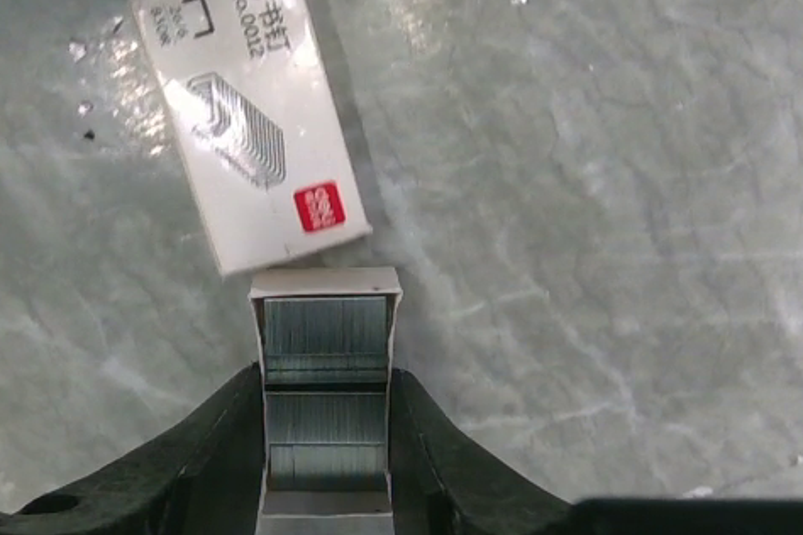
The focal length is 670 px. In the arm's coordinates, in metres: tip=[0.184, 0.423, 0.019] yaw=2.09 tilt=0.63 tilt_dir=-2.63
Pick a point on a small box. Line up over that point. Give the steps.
Small box: at (229, 41)
Where the gripper would land: (325, 387)
Gap right in the image ≈ -0.017 m
Gap up in the image ≈ 0.072 m
Image right, in the arm's axes = (cos(yaw), sin(yaw)) = (cos(2.09), sin(2.09)) = (-0.496, 0.868)
Image up, in the arm's axes = (-sin(yaw), cos(yaw)) = (-0.868, -0.496)
Move = gap right · image right + gap up · image up = -0.017 · (-0.496, 0.868) + 0.072 · (-0.868, -0.496) = (-0.054, -0.050) m
New position = tip + move = (0.184, 0.423) + (-0.054, -0.050) = (0.130, 0.373) m
Length of the move = √((-0.054)² + (-0.050)²) = 0.074 m
Lined up to begin with (within 0.02 m)? 0.074 ≥ 0.02, so no
